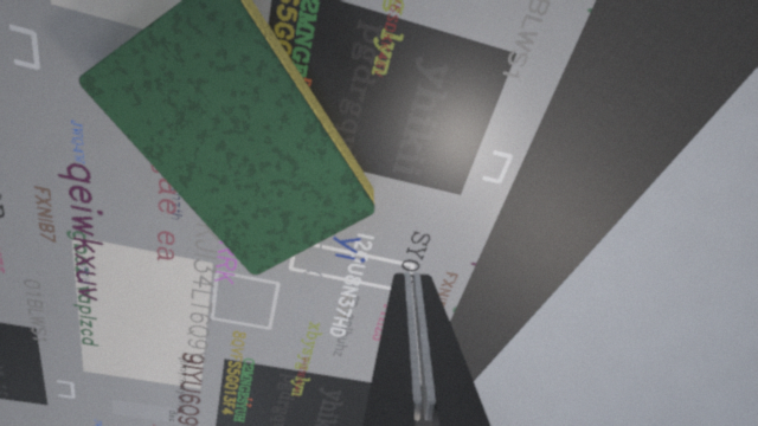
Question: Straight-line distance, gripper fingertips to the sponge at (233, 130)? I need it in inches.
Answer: 4.1 inches

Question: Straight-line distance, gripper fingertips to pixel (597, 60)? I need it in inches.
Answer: 5.9 inches

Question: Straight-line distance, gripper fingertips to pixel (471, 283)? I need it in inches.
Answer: 5.6 inches

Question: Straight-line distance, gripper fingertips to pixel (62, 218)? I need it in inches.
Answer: 8.0 inches

